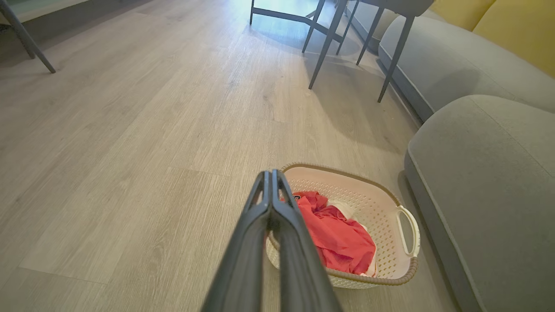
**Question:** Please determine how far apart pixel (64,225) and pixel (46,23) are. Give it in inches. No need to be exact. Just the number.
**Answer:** 54

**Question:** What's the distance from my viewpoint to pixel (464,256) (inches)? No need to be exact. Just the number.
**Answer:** 17

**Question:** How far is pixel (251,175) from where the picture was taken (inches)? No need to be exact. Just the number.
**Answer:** 26

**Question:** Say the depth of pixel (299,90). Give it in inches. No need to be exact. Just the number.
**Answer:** 43

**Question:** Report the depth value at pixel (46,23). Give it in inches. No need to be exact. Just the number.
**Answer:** 44

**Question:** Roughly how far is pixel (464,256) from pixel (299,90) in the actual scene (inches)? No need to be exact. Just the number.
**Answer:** 35

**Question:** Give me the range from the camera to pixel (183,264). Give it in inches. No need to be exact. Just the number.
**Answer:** 18

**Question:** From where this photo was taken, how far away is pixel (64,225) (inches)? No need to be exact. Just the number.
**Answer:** 18

